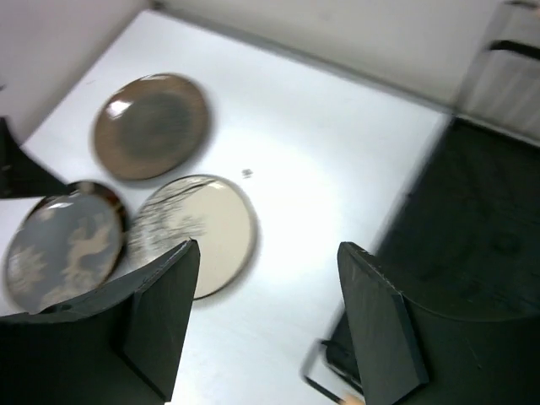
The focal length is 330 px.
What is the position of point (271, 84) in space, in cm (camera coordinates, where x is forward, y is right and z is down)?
(66.0, 0.8, -23.1)

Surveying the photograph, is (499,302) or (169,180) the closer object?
(499,302)

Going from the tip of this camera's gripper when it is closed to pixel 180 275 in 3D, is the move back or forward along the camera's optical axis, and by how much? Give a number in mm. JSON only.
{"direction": "back", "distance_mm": 27}

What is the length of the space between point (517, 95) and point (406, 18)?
19.1 cm

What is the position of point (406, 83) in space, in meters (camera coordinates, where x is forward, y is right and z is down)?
(0.595, 0.251, -0.211)

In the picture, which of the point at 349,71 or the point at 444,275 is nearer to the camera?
the point at 444,275

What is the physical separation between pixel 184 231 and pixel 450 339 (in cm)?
53.3

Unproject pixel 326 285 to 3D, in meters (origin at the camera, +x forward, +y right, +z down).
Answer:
(0.499, 0.090, 0.127)

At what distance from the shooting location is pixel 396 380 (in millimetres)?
81

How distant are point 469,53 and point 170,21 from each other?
2.101ft

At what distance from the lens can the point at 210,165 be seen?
1.998 ft

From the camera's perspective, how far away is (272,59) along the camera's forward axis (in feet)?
2.249

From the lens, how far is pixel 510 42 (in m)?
0.392

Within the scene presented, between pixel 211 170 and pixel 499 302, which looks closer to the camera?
pixel 499 302

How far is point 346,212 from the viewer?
0.536 metres

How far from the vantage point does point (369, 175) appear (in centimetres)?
55.5

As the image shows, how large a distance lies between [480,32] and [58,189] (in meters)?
0.609

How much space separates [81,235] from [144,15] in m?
0.563

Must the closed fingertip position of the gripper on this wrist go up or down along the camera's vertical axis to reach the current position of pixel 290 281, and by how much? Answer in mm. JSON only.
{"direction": "down", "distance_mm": 102}

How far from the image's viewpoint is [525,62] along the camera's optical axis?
1.320ft

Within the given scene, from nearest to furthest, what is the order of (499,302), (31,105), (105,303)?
1. (105,303)
2. (499,302)
3. (31,105)

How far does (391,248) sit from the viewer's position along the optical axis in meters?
0.470

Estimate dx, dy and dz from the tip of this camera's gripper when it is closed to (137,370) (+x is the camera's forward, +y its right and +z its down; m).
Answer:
(-0.065, -0.033, 0.023)

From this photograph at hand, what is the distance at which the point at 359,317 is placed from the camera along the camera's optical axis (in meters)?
0.114

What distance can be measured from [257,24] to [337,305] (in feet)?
1.892

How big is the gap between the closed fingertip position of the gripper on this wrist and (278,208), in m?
0.409

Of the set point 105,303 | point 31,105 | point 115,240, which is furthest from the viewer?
point 31,105
